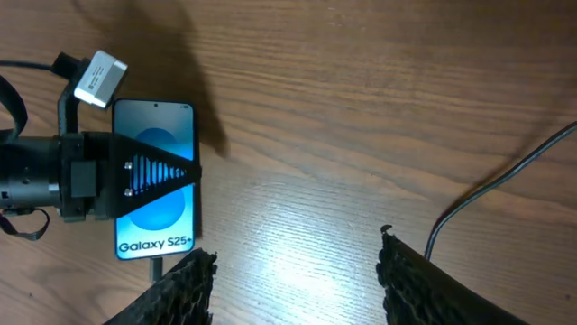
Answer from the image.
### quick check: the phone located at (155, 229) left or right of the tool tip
Left.

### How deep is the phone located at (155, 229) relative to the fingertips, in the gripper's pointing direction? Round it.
Approx. 0.15 m.

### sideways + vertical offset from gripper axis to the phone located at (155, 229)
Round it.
Left 0.12 m and down 0.10 m.

